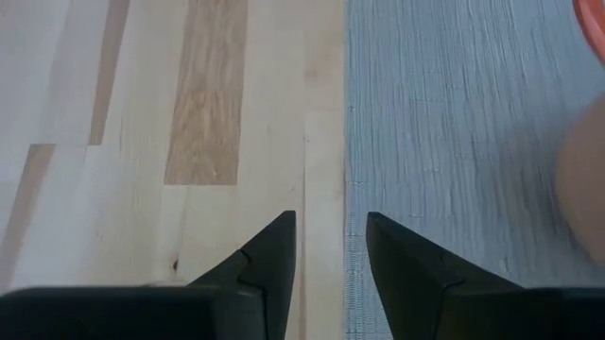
farther object (pixel [558, 271] | pixel [14, 100]): pixel [14, 100]
farther from lens, pixel [138, 192] or pixel [251, 87]: pixel [251, 87]
pixel [307, 31] camera depth (millimetres): 220
range pixel [14, 100] to pixel [138, 192] (millimetres): 107
d_depth(pixel [417, 128], pixel [278, 281]) (millimetres): 123
distance between pixel [558, 271] and pixel [307, 31] (millimetres): 214
